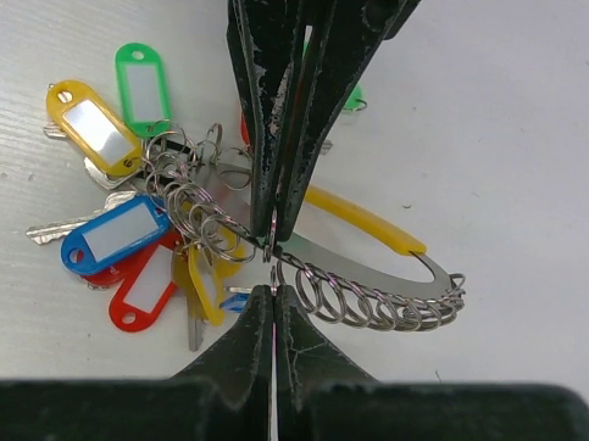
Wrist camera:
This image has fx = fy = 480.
1. Find the real distance, not the image one, between the point at (248, 57) and the point at (200, 77). No need to be exact. Write numbers in words.
thirteen centimetres
2. Say the depth of the point at (343, 122). No need to be exact. Write numbers in words.
twenty-eight centimetres
3. Compared with the point at (200, 77), is the point at (248, 57) farther from the camera?
no
4. What's the range from the camera to the point at (451, 247)? No need to be exact. Write numbers in words.
thirty centimetres
5. How far does the camera sit from the point at (149, 250)? No need to be exact. Write numbers in words.
twenty-one centimetres
6. If you stretched a string from the point at (149, 250) straight to the point at (451, 247), how long would it be? No need to be exact. Write numbers in words.
nineteen centimetres
7. What's the depth to the point at (289, 290)? No need to be exact. Write numbers in words.
fourteen centimetres
8. Depth of the point at (284, 160) from the viewer? No need to be exact. Write numbers in words.
fourteen centimetres
